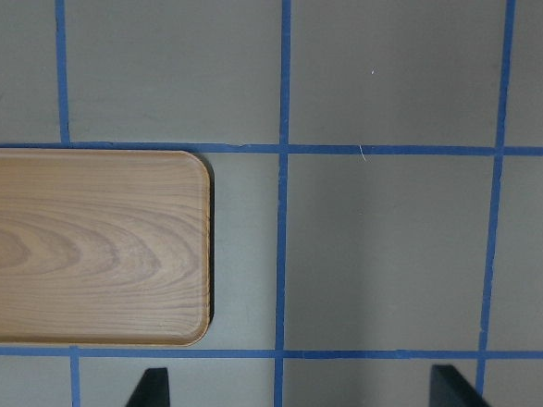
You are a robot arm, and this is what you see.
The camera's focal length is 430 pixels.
Give me the depth of the brown wooden tray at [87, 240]. Use mm.
490 millimetres
From the wrist camera, does the brown wooden tray show up left or right of the gripper?
Left
